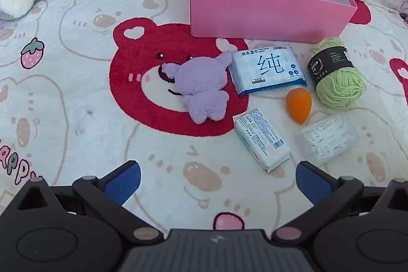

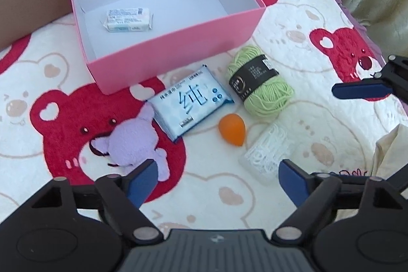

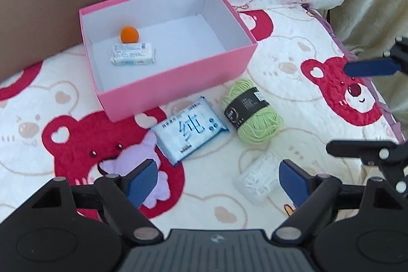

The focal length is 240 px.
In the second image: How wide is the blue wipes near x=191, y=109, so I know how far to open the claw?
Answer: Roughly 7.2 centimetres.
